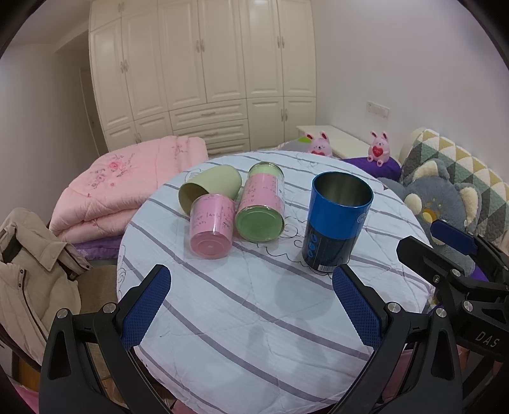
> Suppose a radar at the camera lens pinged once. Would the echo off the pale green cup at <223, 180> arrive before the echo off the blue-and-black cup at <347, 199>?
no
> Which way would you flick the pale green cup at <223, 180>, left or right from the camera's view, to shrink its gap to the blue-and-black cup at <347, 199>?
right
> Suppose the blue-and-black cup at <347, 199> were placed in the pale green cup at <223, 180>'s spot. Would it appear smaller in the camera image than it does now?
yes
> Camera's view: is leftward or rightward the way to push the pink cup at <212, 211> so it ends up touching the blue-and-black cup at <347, 199>?
rightward
